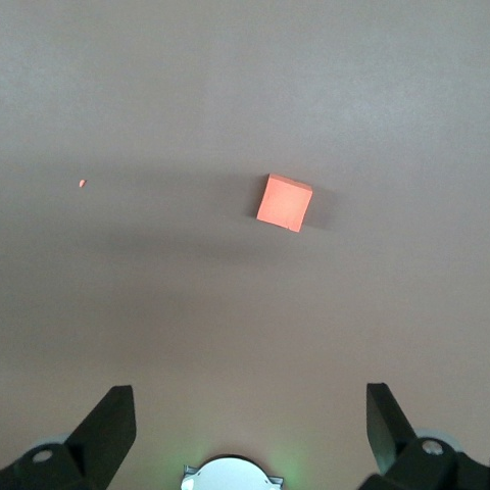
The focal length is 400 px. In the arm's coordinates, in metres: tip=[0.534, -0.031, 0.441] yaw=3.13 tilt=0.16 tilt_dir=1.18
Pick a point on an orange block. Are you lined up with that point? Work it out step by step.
Orange block: pixel (287, 202)
Going straight down, the gripper lands at: (283, 214)
Error right in the picture ≈ 0.006 m
Error up in the picture ≈ 0.016 m
Picture right, in the arm's axes = (cos(yaw), sin(yaw)) = (cos(3.13), sin(3.13)) = (-1.000, 0.012)
Picture up, in the arm's axes = (-sin(yaw), cos(yaw)) = (-0.012, -1.000)
Move = error right × picture right + error up × picture up = 0.006 × (-1.000, 0.012) + 0.016 × (-0.012, -1.000) = (-0.006, -0.016) m
Target = tip + move = (0.534, -0.031) + (-0.006, -0.016) = (0.528, -0.047) m
Distance to move = √((-0.006)² + (-0.016)²) = 0.017 m
Lined up (within 0.02 m)? 0.017 < 0.02, so yes
